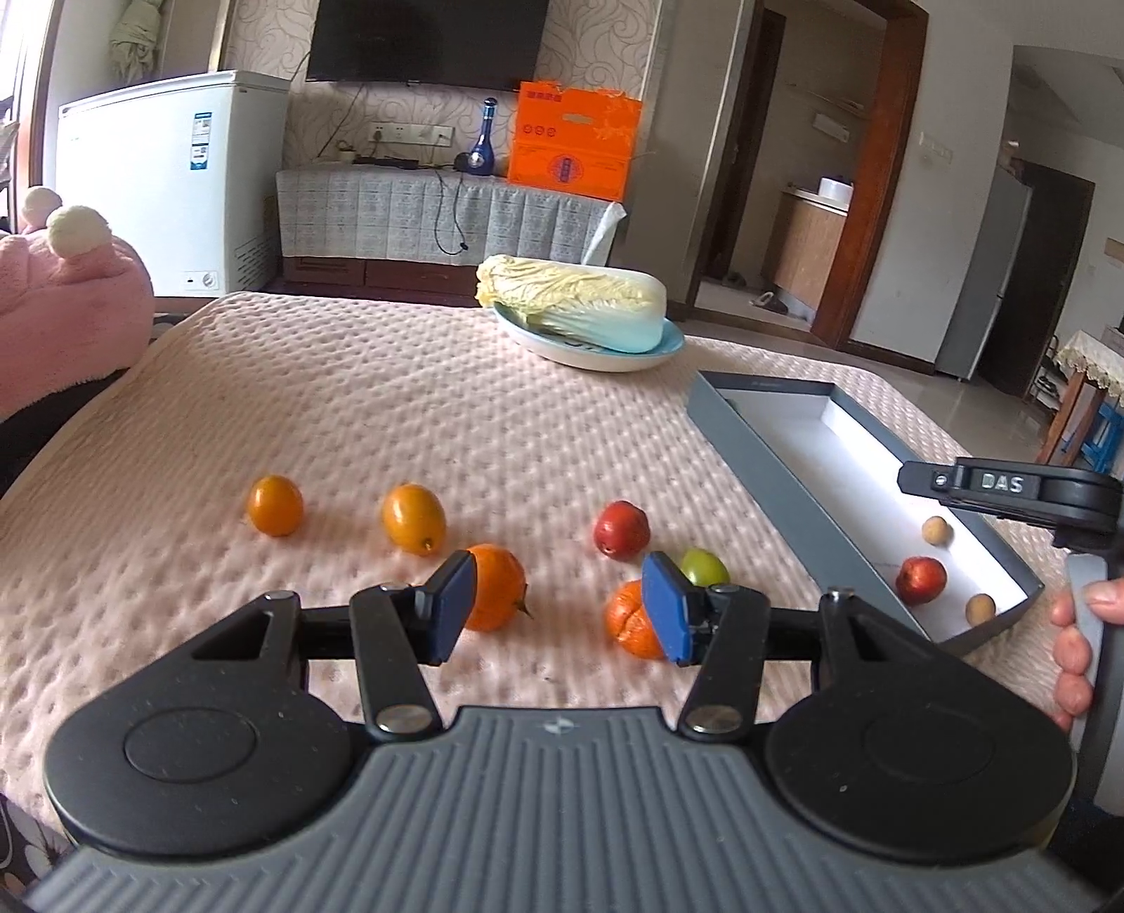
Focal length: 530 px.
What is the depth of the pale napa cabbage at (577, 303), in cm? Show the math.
Real size ≈ 19.4 cm
Endpoints: (478, 287), (664, 317)
Apparent size = √((664 − 478)² + (317 − 287)²) = 188 px
Depth = focal length × real size ÷ apparent size = 530 × 19.4 ÷ 188 = 54.7 cm
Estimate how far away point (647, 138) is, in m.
1.91
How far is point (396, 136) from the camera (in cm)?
181.8
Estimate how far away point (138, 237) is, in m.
1.27
